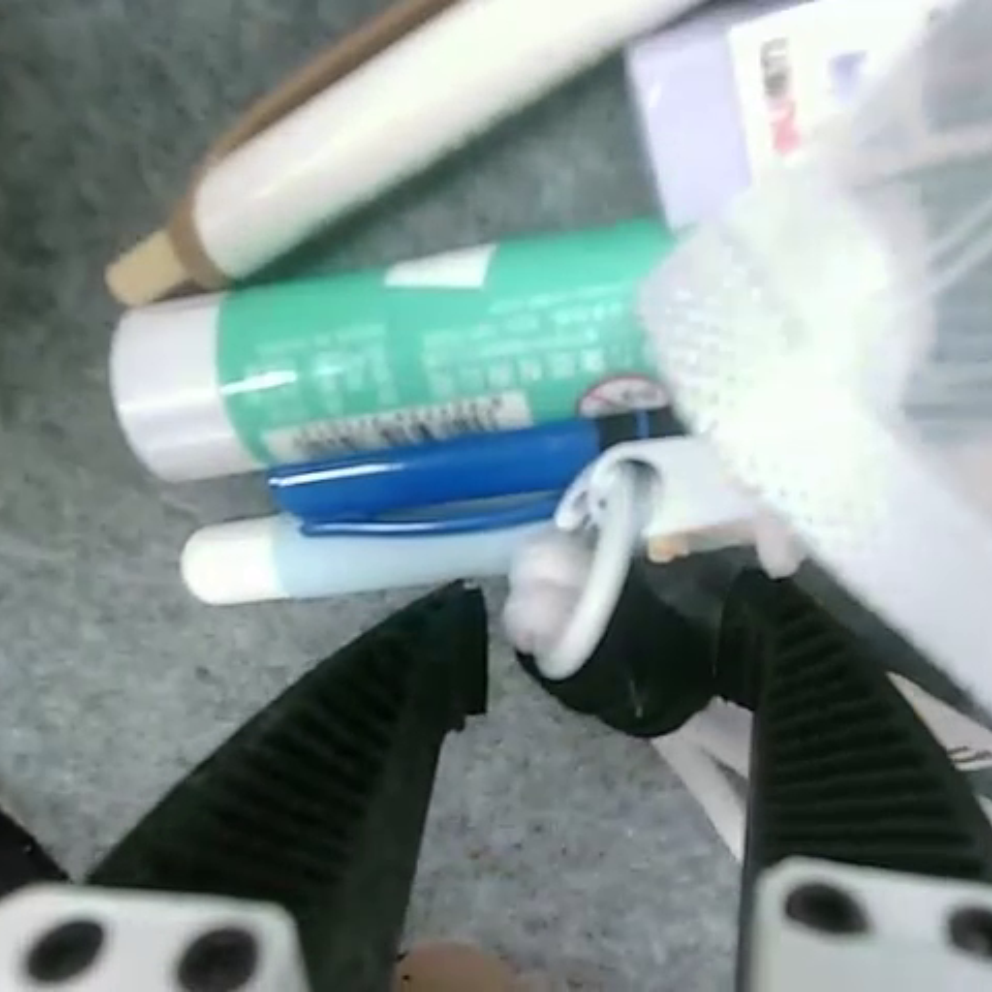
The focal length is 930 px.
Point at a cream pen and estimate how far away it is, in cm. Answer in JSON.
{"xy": [424, 122], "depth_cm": 8.8}
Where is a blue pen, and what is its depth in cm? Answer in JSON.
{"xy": [424, 484], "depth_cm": 10.6}
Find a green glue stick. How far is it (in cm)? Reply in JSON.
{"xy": [408, 373], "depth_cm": 9.2}
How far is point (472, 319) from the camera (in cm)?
9.1
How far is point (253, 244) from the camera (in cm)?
9.5
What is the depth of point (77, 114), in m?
0.096
